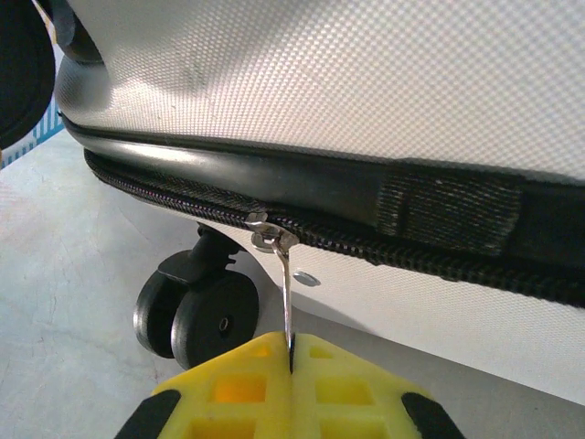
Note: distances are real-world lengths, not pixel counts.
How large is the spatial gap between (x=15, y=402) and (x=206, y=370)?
0.869 ft

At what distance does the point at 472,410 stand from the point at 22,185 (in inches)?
20.26

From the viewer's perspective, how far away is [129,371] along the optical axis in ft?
0.750

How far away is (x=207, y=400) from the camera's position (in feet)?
0.205

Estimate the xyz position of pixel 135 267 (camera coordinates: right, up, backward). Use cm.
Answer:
(-12.1, -3.7, -28.3)

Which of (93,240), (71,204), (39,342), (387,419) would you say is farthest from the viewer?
(71,204)

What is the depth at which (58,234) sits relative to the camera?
0.348 m

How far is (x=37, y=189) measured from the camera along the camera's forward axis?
0.419 m

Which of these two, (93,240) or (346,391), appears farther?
(93,240)

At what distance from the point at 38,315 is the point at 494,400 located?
1.059 ft

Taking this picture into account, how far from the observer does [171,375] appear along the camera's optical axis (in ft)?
0.711

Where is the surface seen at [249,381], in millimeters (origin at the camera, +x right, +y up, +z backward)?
(-8, -32, -71)

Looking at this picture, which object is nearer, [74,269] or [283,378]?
[283,378]

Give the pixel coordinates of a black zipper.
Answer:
[384, 246]

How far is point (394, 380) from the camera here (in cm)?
6.8

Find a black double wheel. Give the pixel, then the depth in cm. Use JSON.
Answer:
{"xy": [196, 315], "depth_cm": 17.2}

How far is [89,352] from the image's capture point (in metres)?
0.249

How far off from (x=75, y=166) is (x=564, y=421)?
0.474 m

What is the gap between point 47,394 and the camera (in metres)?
0.240
